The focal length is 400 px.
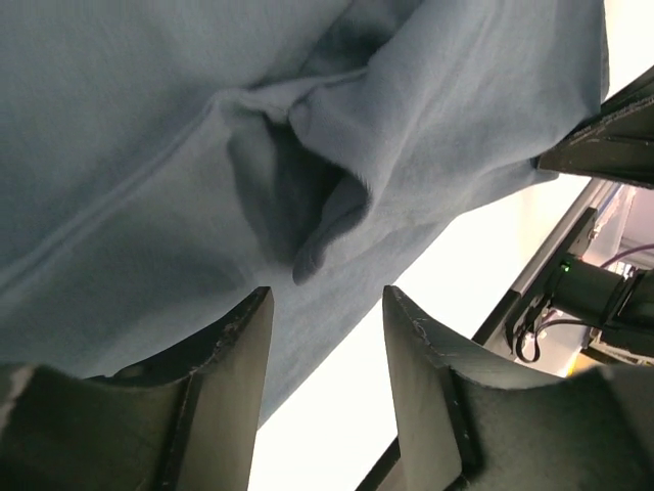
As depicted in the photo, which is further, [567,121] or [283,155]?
[567,121]

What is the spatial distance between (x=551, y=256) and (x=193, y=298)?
0.422m

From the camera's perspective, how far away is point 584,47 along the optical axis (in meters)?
0.220

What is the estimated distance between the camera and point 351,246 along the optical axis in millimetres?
168

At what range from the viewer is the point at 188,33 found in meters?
0.106

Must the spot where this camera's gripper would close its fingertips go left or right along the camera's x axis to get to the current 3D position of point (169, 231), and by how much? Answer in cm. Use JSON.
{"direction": "left", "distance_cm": 4.6}

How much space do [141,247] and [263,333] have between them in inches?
1.78

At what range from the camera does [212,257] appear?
0.136m

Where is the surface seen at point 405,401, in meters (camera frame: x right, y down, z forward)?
(0.021, 0.043, 0.106)

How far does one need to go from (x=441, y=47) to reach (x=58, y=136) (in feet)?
0.378

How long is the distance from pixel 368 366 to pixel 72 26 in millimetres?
220

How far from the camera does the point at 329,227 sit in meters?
0.150

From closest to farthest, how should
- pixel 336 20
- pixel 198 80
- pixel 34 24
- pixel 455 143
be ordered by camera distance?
pixel 34 24 < pixel 198 80 < pixel 336 20 < pixel 455 143

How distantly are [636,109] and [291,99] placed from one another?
7.57 inches

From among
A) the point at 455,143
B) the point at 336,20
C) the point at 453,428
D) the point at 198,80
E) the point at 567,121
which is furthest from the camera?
the point at 567,121

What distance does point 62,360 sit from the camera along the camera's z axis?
0.112 meters

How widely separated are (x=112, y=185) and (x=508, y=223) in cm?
30.3

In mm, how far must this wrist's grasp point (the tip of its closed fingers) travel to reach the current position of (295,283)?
21

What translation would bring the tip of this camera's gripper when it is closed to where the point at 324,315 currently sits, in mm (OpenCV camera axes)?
(0, 17, 40)

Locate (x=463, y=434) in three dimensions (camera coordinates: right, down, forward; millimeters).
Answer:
(21, 29, 60)

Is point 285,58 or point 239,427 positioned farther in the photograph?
point 285,58

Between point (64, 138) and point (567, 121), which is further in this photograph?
point (567, 121)

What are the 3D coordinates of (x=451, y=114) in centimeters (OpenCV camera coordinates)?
(5.3, -5.5, 16.9)

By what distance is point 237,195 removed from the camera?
0.435 feet

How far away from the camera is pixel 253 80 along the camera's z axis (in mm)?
124

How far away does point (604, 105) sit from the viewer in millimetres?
228

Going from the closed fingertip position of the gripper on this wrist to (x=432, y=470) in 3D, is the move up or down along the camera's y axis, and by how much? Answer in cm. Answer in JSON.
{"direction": "down", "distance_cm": 2.8}
